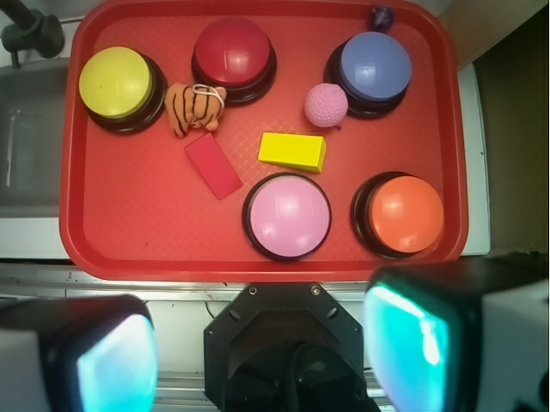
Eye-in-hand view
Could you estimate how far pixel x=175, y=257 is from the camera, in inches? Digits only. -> 11.0
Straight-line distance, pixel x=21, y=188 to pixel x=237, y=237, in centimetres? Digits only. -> 23.6
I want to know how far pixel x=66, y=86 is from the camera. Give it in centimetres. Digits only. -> 27.0
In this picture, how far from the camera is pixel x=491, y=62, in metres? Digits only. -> 0.287
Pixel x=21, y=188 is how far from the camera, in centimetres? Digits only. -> 28.2
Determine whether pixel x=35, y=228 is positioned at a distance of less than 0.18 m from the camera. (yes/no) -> No
